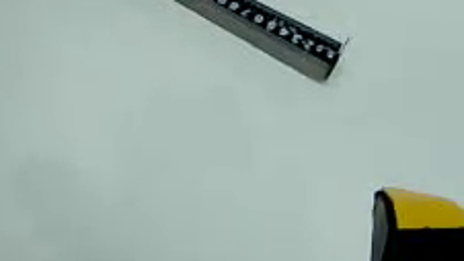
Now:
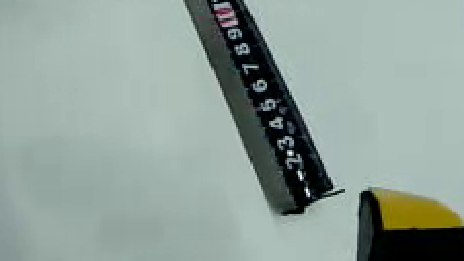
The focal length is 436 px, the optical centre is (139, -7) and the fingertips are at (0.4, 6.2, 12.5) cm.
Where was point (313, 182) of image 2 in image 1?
[332, 47]
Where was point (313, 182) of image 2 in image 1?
[332, 47]
